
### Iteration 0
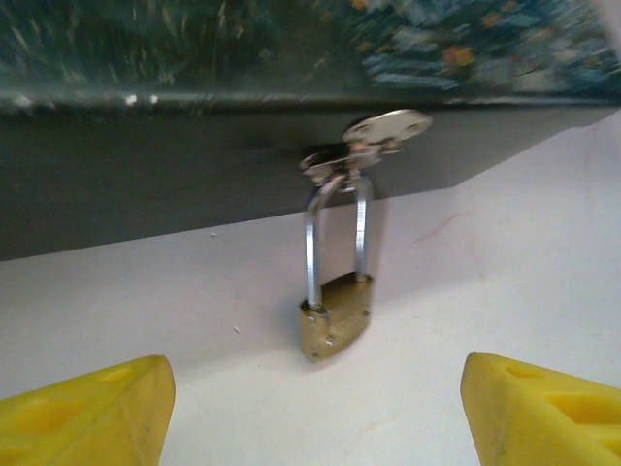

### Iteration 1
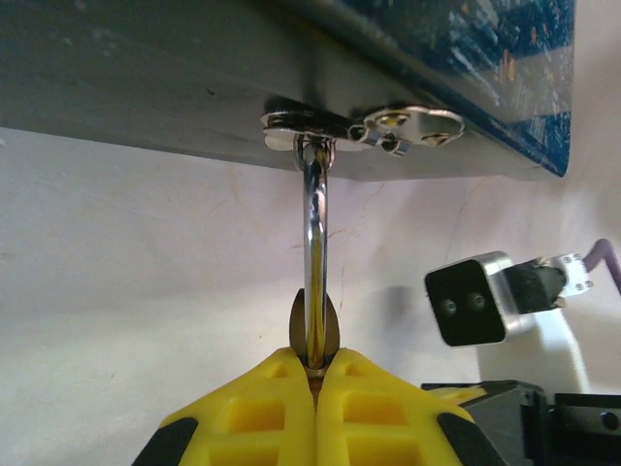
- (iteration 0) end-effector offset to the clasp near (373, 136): right by 1.3 cm, up by 5.2 cm, forward by 2.3 cm
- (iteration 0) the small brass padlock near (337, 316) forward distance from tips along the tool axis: 3.6 cm
